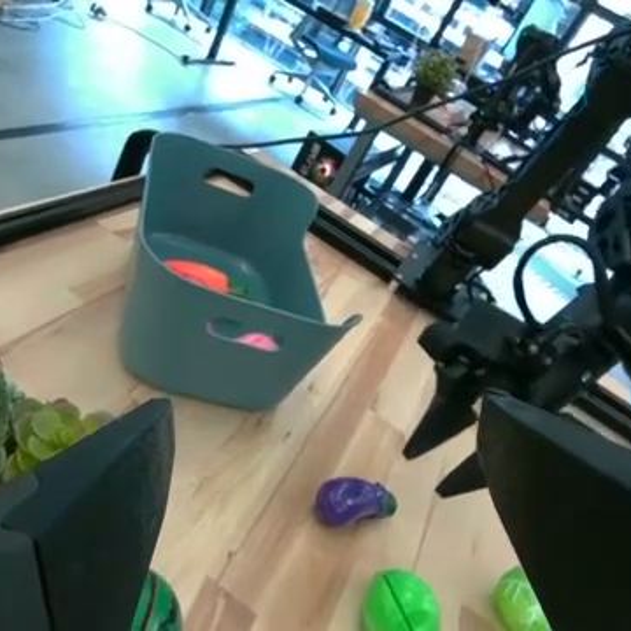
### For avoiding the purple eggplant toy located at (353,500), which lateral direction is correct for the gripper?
left

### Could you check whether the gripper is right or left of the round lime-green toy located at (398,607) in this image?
left

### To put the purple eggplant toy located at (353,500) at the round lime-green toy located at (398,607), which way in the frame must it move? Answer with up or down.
down

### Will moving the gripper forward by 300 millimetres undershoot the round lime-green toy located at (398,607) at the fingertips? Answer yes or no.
no

